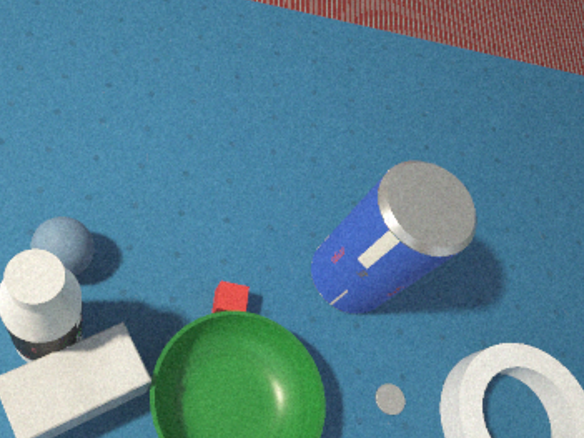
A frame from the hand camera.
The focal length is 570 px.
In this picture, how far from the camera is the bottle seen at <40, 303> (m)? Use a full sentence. The camera is separated from the bottle seen at <40, 303> by 0.268 m.
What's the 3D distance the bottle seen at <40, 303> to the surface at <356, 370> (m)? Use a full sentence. Going straight from the bottle seen at <40, 303> to the surface at <356, 370> covers 0.249 m.
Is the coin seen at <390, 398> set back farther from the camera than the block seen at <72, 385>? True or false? True.
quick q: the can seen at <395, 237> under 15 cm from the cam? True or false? False.
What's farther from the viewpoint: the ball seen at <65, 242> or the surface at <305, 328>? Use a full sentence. Of the ball seen at <65, 242> and the surface at <305, 328>, the camera is farther from the surface at <305, 328>.
